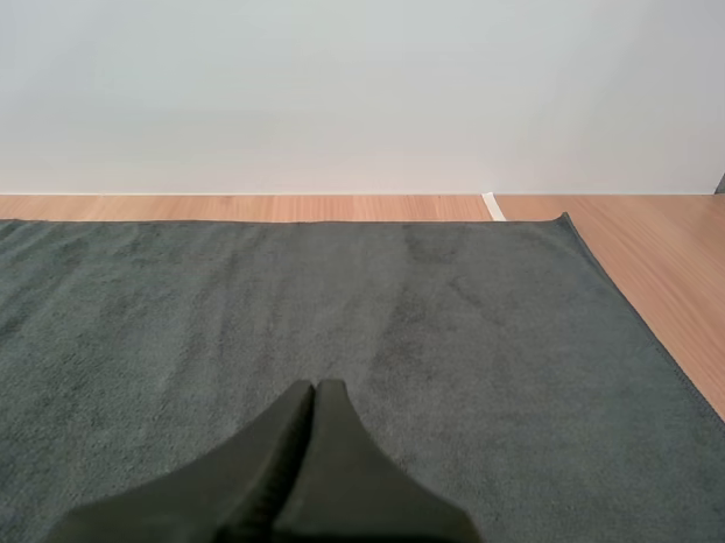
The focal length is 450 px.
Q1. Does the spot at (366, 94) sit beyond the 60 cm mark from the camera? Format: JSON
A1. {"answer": false}

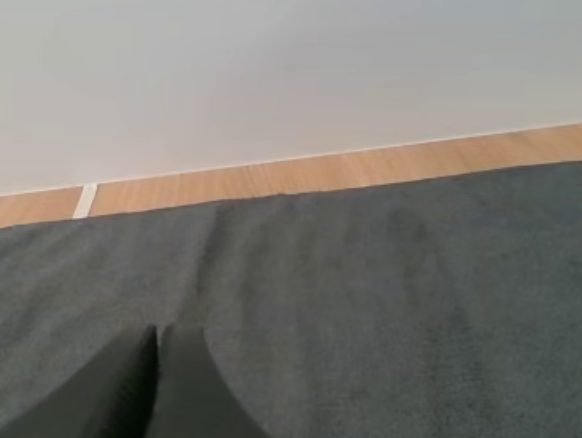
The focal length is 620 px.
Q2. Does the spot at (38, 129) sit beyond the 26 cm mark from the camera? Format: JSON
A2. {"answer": true}

